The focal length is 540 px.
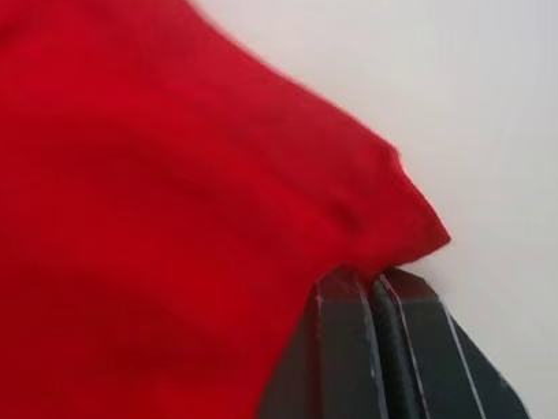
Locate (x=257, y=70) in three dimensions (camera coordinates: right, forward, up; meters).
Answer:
(-0.005, 0.125, 0.032)

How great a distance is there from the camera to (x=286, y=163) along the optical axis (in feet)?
0.362

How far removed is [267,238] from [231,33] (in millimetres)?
57

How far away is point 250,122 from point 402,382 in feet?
0.231

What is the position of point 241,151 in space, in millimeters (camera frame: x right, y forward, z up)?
(-8, 115, 12)

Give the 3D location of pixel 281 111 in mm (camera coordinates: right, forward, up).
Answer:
(1, 116, 21)

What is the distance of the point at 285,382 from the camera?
0.218ft

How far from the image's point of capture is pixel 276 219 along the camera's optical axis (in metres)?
0.106

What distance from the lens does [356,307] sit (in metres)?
0.073

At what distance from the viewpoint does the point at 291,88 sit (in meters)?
0.120

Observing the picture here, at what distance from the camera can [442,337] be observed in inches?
2.66

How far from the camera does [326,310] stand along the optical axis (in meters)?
0.073

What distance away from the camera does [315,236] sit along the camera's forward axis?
0.102 metres

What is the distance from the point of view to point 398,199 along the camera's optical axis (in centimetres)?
9.8
